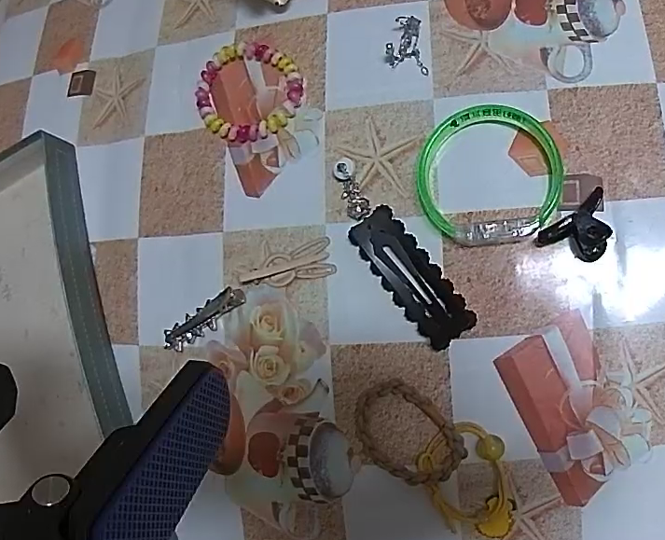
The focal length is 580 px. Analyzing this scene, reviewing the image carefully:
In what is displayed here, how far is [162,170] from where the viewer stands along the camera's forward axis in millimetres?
358

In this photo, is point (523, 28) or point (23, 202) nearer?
point (523, 28)

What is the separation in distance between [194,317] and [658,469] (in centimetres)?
27.4

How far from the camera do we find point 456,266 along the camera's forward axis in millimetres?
298

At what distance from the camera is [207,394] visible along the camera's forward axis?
4.52 inches

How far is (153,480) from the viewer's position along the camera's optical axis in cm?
9.4

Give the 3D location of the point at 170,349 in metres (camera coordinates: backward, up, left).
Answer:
(-0.344, -0.050, 0.101)

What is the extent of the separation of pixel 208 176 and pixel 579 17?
0.24 meters

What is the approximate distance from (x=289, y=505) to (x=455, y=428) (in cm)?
10.7

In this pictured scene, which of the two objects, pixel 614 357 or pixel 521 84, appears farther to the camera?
pixel 521 84

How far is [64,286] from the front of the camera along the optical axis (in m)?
0.33

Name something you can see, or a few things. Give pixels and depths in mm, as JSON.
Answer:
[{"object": "small silver charm", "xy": [403, 44], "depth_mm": 318}]

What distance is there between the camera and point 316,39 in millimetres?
337

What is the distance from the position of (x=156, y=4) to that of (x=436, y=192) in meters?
0.26

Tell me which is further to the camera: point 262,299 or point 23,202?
point 23,202

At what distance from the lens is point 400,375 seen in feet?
0.99

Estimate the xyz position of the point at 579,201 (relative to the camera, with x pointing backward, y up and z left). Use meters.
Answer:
(-0.282, 0.035, -0.130)

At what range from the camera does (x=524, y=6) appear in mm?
300
